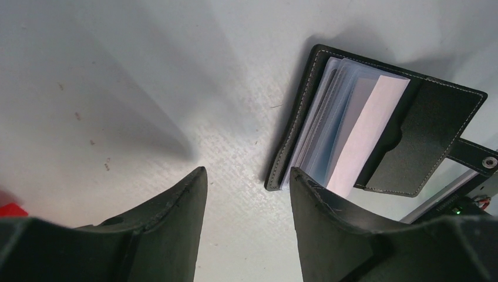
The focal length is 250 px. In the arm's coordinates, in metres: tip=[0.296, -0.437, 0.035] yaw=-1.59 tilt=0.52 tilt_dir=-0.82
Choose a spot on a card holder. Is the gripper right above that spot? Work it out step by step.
Card holder: at (438, 132)
Going straight down, the gripper lands at: (236, 155)
Error right in the picture: about 0.162 m
Error up in the picture: about -0.004 m
Picture right, in the arm's axes = (cos(yaw), sin(yaw)) = (cos(-1.59), sin(-1.59)) = (-0.019, -1.000)
Picture up, in the arm's axes = (-sin(yaw), cos(yaw)) = (1.000, -0.019)
Move = error right * picture right + error up * picture up = 0.162 * (-0.019, -1.000) + (-0.004) * (1.000, -0.019) = (-0.007, -0.162) m
Goal = tip + move = (0.296, -0.437) + (-0.007, -0.162) = (0.289, -0.599) m
Length of the move = sqrt((-0.007)^2 + (-0.162)^2) = 0.162 m
Lined up (within 0.02 m)? 0.162 >= 0.02, so no
